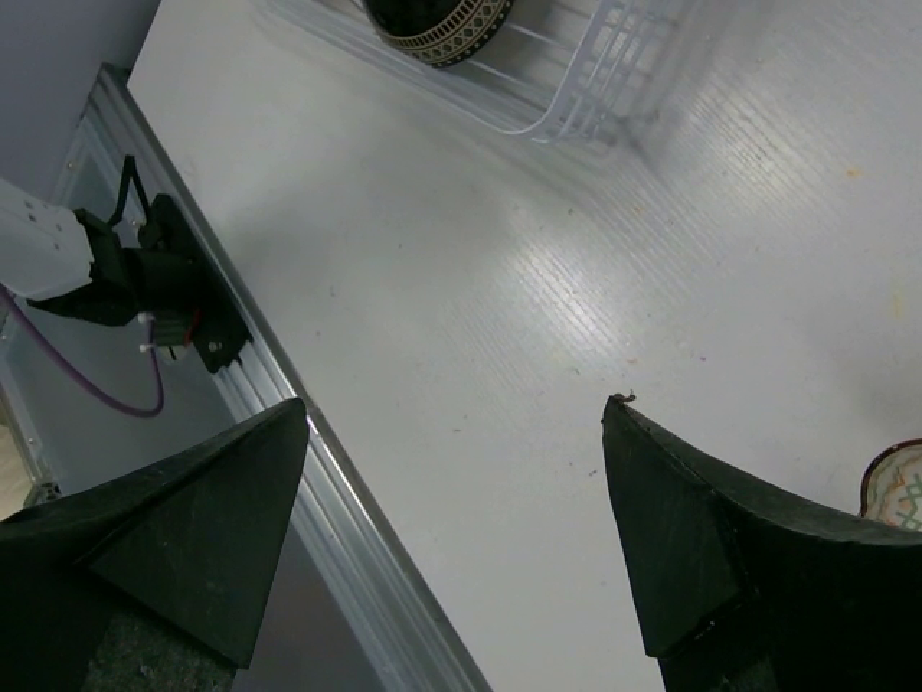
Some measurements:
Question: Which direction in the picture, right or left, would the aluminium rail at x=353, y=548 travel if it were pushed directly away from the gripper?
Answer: left

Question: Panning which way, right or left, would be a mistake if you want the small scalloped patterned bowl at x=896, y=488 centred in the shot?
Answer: left

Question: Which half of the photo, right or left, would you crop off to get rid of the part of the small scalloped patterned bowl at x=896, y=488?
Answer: right

